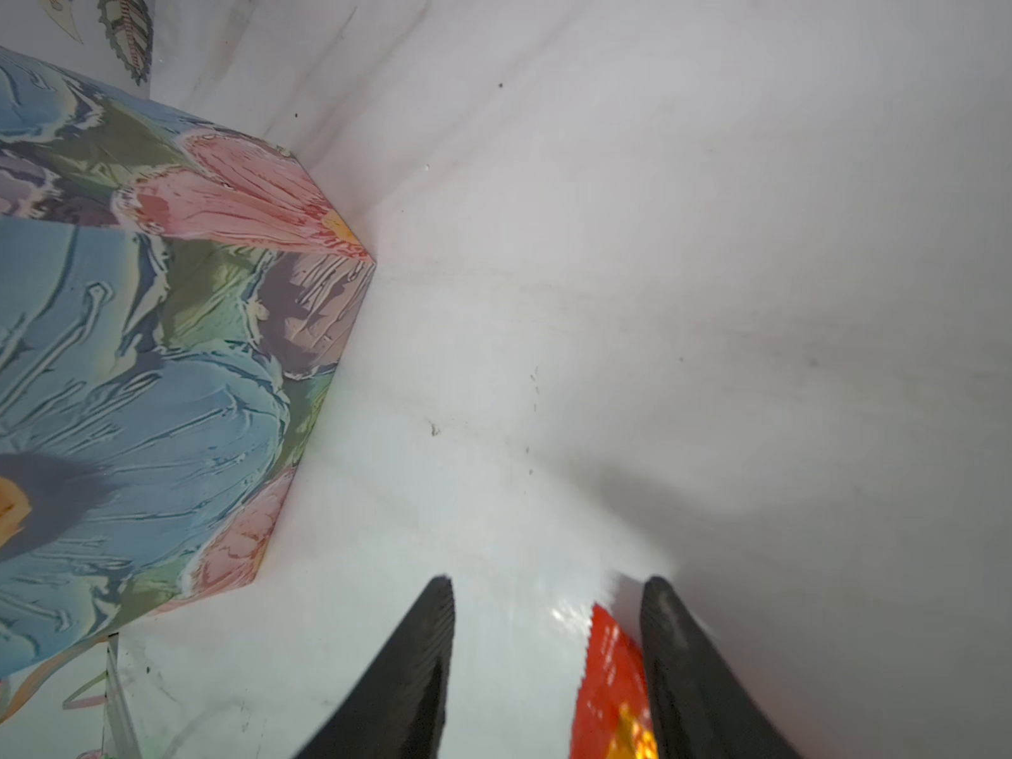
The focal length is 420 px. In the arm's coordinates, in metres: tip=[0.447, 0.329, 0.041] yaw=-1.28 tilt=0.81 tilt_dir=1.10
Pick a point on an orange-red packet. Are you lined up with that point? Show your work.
Orange-red packet: pixel (611, 725)
Spot straight below the gripper: (589, 567)
Gap right in the image: about 0.008 m
Gap up in the image: about -0.034 m
Image right, in the arm's axes = (cos(yaw), sin(yaw)) = (cos(-1.28), sin(-1.28)) = (0.287, -0.958)
Image up, in the arm's axes = (-sin(yaw), cos(yaw)) = (0.958, 0.287)
Move = gap right * image right + gap up * image up = 0.008 * (0.287, -0.958) + (-0.034) * (0.958, 0.287) = (-0.030, -0.017) m
New position = tip + move = (0.447, 0.329) + (-0.030, -0.017) = (0.417, 0.312) m
Distance to move = sqrt((-0.030)^2 + (-0.017)^2) = 0.034 m
Lined up (within 0.02 m)? 0.034 >= 0.02, so no
